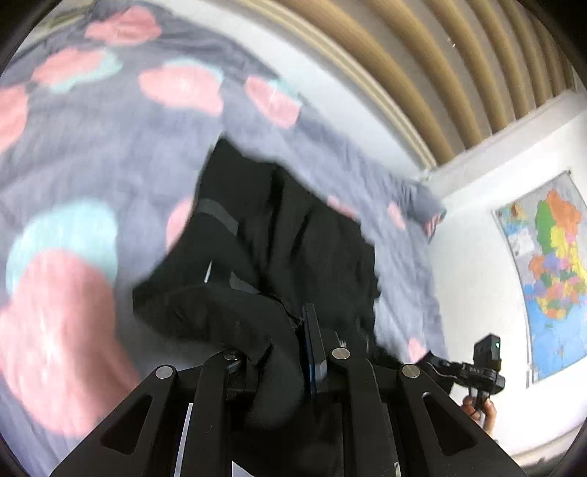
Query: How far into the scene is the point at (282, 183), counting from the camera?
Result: Somewhere near 40.0 cm.
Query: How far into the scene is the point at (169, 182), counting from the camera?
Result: Somewhere near 32.3 cm.
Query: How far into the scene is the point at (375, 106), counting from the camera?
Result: Somewhere near 75.7 cm.
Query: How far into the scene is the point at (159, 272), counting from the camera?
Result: Somewhere near 25.0 cm.
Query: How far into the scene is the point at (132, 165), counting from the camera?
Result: Somewhere near 28.5 cm.
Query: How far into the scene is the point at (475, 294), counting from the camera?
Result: Somewhere near 81.2 cm.
